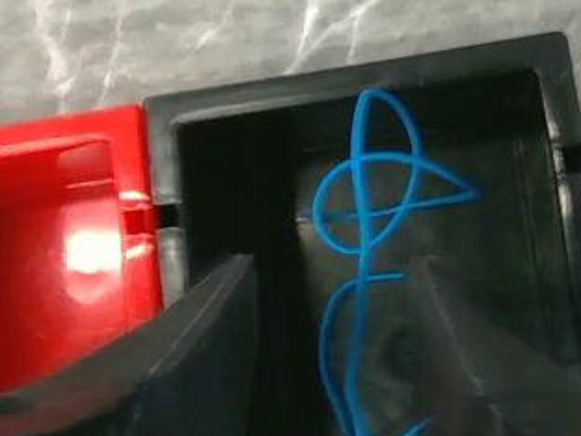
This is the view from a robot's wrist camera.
Prompt: Which is nearer to us in this shot, the point at (127, 226) or the point at (302, 245)?
Response: The point at (127, 226)

Prompt: how much further is the point at (6, 254) than the point at (442, 198) from the cam
Response: 1.6 inches

Prompt: Check whether the point at (522, 90) lies at a greater depth than the point at (490, 381). Answer yes or no.
Response: Yes

Prompt: What distance is the point at (391, 323) from the camera at?
Response: 10.5 inches

Prompt: Not the pixel distance, the real one: how far is the point at (490, 381) from the point at (442, 198)?
Response: 7.2 inches

